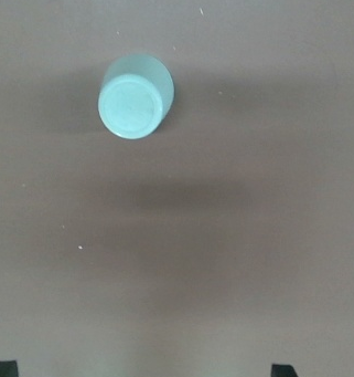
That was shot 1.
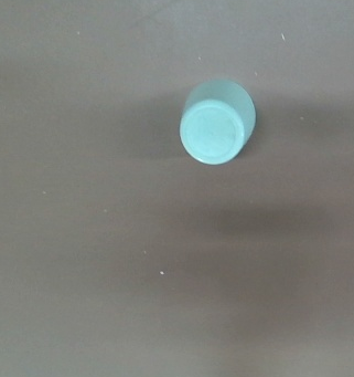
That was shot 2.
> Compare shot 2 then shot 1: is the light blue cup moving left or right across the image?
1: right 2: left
2
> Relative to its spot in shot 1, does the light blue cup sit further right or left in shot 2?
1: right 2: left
1
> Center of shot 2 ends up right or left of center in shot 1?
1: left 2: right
1
